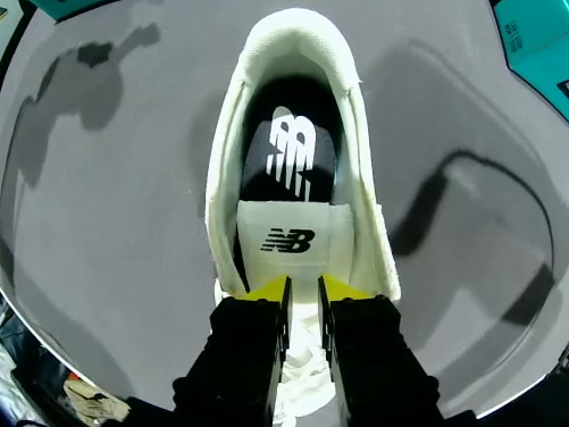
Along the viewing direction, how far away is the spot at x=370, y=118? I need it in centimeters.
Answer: 18.5 cm.
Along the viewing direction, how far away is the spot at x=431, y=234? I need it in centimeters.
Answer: 19.4 cm.
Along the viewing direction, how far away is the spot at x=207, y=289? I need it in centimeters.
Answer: 20.6 cm.
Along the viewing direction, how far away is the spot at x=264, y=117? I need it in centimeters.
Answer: 14.5 cm.
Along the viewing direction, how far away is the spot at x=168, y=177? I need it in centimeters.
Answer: 19.7 cm.
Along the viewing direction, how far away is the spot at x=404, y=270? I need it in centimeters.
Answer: 19.9 cm.
